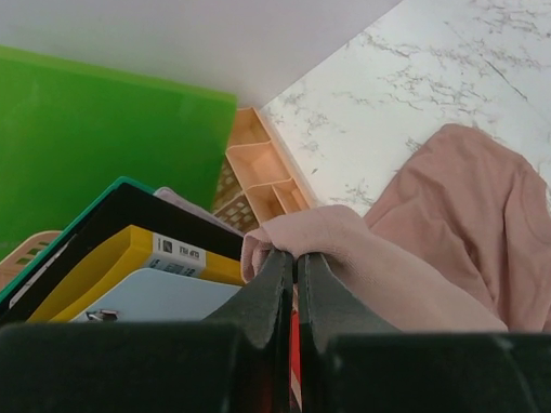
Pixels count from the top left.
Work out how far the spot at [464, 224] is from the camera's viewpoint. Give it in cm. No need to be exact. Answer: 51
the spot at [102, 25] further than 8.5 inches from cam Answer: Yes
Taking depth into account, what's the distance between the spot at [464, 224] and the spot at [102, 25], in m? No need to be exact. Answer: 0.51
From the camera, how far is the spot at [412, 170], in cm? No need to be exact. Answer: 56
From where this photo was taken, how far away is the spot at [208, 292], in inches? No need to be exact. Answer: 17
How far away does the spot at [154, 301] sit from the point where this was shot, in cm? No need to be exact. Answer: 39
